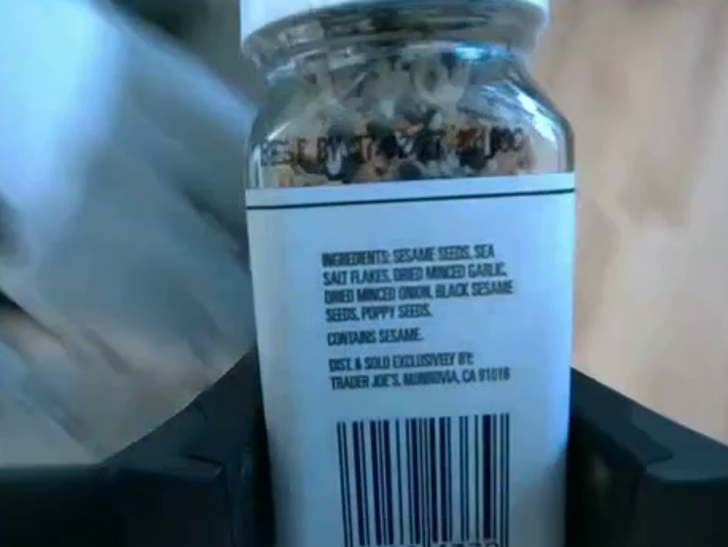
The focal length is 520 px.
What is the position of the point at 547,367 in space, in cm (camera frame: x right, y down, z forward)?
(2.5, 1.3, 7.0)

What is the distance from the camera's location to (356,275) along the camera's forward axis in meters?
0.069

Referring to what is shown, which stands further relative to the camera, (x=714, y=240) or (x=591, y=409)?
(x=714, y=240)

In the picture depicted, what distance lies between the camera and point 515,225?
0.226 ft

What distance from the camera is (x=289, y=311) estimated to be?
70 millimetres

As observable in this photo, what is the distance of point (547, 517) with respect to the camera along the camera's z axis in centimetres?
7.3

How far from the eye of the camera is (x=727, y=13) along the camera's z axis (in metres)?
0.327

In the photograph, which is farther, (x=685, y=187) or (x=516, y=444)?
(x=685, y=187)

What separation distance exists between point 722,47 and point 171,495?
1.301 feet

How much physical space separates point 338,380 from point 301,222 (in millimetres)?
22

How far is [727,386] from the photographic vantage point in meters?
0.251

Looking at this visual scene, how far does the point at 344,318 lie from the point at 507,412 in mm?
26

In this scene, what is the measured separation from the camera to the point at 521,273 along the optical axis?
0.069m

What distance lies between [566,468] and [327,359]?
37 millimetres

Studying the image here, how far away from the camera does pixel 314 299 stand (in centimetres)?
6.9

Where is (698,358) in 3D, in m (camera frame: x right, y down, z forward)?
(0.169, 0.043, 0.263)

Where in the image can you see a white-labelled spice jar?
(408, 286)

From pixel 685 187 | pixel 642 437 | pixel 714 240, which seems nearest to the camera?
pixel 642 437
